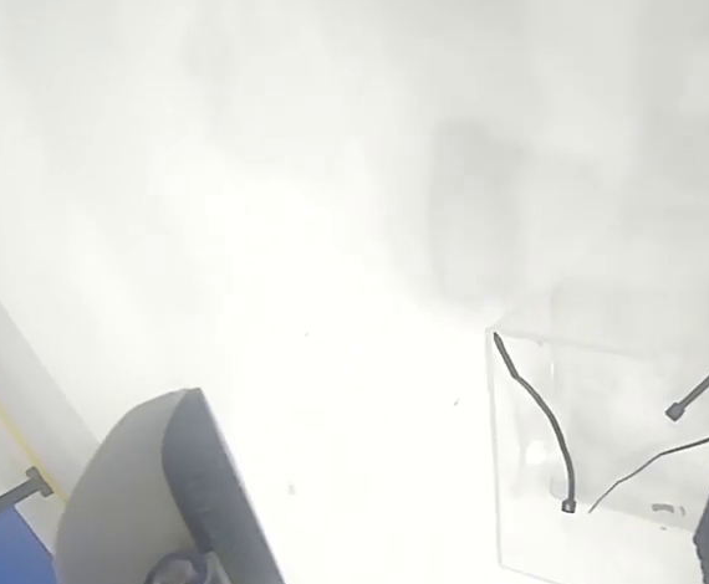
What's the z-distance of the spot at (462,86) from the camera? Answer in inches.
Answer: approximately 7.7 in
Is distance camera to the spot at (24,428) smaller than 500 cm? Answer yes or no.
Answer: yes
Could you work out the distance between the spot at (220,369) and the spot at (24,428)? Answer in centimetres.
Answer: approximately 268.5 cm
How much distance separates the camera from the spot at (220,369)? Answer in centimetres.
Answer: approximately 33.1 cm
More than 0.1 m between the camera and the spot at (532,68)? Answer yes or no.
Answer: yes
